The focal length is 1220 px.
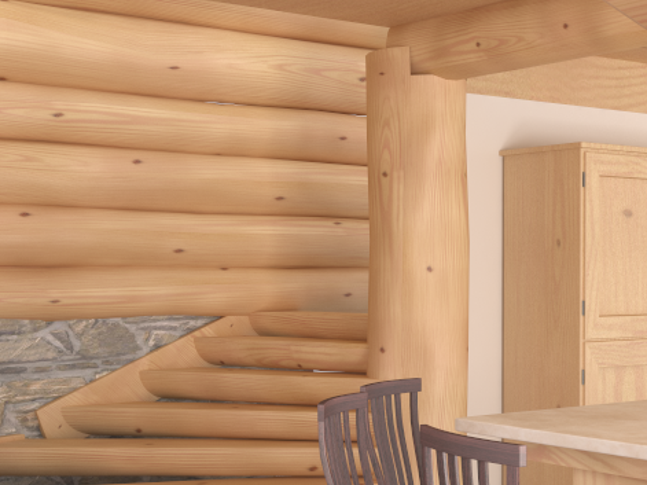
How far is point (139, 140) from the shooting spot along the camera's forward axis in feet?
23.4

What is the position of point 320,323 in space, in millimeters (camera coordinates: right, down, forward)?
(-18, 481, 7214)

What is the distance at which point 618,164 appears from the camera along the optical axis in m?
6.91

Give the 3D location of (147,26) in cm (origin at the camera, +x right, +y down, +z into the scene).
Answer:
(-104, -127, 716)

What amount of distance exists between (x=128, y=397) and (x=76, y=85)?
1835 mm

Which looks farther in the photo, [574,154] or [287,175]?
[287,175]

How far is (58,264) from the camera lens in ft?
22.5

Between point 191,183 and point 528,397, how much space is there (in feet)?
7.65

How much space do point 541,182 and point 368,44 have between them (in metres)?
1.85

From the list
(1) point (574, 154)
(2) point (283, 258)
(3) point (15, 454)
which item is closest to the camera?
(3) point (15, 454)

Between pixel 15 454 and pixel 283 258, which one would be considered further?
pixel 283 258

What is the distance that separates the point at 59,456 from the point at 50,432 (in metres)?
0.41

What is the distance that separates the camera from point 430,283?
21.7ft

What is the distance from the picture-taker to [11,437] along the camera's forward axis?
6624 millimetres

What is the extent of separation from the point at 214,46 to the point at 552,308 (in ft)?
8.28

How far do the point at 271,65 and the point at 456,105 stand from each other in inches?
56.2

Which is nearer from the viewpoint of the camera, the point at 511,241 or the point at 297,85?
the point at 511,241

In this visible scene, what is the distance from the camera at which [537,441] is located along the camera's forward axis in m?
3.46

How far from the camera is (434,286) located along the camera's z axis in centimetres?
662

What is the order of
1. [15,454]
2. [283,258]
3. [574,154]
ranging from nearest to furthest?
[15,454] < [574,154] < [283,258]

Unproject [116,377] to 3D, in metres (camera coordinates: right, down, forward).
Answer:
(-1.21, 0.79, 7.04)

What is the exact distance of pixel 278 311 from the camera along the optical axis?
7.73m

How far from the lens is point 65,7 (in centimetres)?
693
